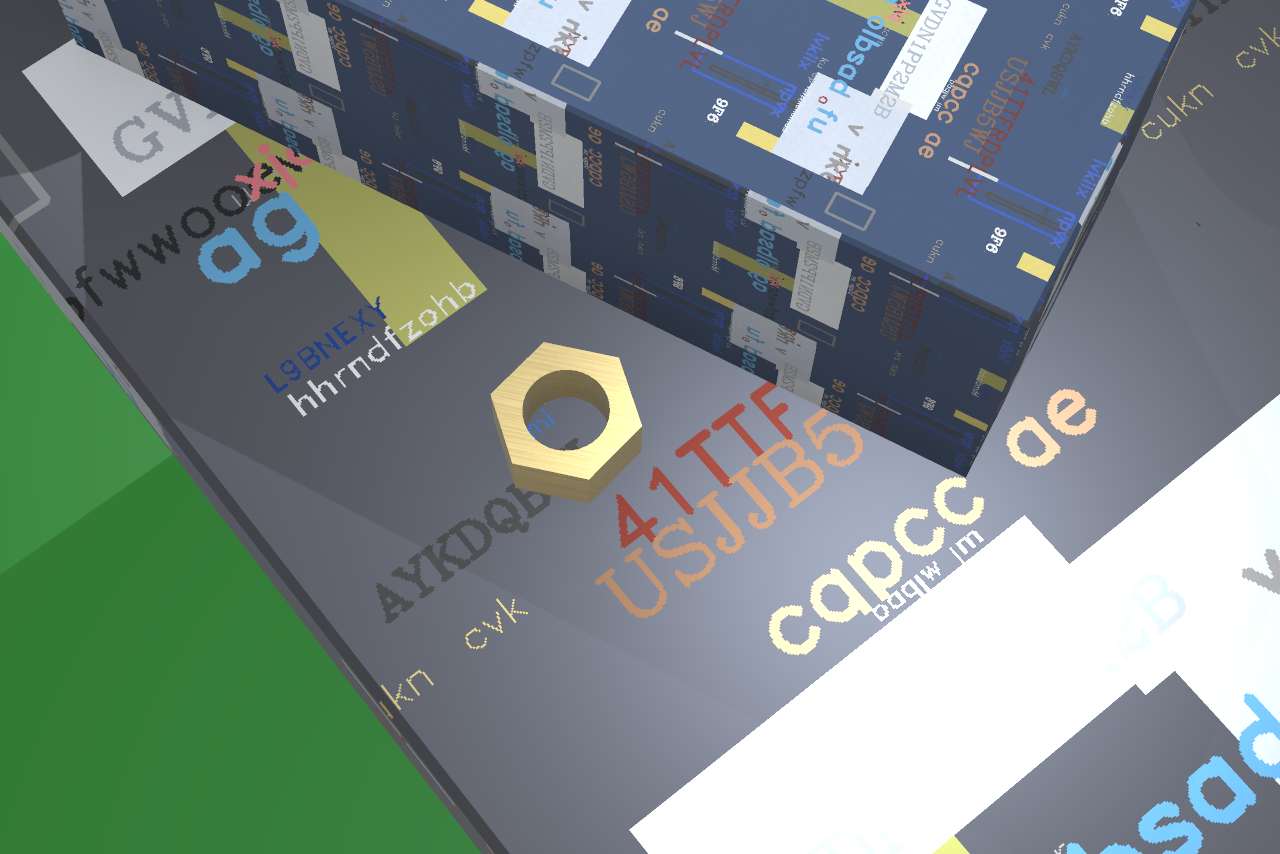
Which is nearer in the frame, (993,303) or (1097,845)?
(993,303)

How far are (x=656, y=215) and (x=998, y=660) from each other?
10.6 cm

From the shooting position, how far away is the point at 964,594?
0.416 metres

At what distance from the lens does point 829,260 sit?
374 millimetres

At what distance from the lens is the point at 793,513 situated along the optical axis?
0.422m

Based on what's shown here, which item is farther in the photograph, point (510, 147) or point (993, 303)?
point (510, 147)

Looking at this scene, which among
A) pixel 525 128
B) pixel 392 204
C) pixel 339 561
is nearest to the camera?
pixel 525 128

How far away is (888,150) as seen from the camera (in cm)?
37.1

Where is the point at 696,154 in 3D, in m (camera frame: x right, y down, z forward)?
(0.010, -0.046, 0.370)

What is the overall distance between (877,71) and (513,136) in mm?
66

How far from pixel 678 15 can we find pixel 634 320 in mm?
76

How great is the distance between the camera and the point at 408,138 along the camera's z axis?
1.365 feet

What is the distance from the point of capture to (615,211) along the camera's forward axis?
0.399 metres

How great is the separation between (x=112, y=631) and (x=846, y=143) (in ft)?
2.883

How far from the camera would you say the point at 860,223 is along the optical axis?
0.365 m

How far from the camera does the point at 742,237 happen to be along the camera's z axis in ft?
1.255

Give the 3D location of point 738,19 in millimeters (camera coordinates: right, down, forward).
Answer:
(17, -71, 380)
